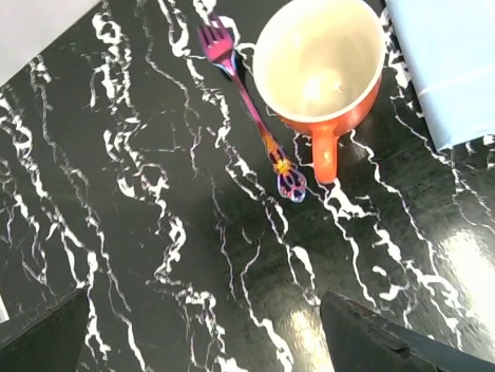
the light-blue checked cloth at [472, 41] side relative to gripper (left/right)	right
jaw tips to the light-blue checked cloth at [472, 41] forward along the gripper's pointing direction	23.2 cm
